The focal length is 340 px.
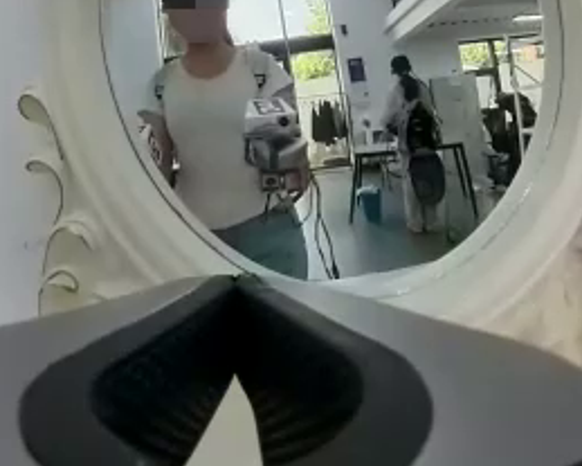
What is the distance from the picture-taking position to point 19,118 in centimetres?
26.9

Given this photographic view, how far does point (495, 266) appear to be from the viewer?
29.2 centimetres

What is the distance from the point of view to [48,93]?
0.751ft

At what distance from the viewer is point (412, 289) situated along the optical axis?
0.32 meters

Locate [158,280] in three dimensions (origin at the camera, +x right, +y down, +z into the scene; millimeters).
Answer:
(-108, 43, 280)

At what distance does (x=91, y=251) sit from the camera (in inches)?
11.04

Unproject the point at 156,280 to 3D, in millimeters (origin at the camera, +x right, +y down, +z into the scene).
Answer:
(-110, 44, 280)

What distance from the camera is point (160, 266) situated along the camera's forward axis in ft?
0.90

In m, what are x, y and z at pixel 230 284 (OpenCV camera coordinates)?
(-0.018, 0.017, 0.109)

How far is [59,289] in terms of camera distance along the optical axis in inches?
11.58

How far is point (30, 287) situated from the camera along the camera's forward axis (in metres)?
0.34

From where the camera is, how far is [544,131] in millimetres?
295
